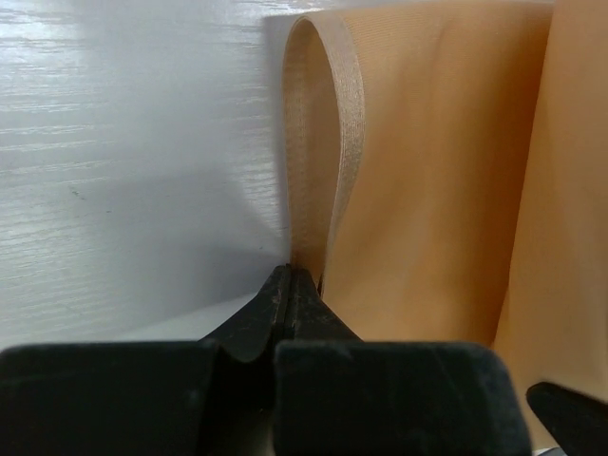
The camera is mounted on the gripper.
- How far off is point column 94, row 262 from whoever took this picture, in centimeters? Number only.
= 11.9
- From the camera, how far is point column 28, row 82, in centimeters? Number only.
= 9.3
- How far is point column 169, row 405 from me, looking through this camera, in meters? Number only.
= 0.031
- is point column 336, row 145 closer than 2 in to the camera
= no
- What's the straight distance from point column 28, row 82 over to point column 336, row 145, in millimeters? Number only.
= 89
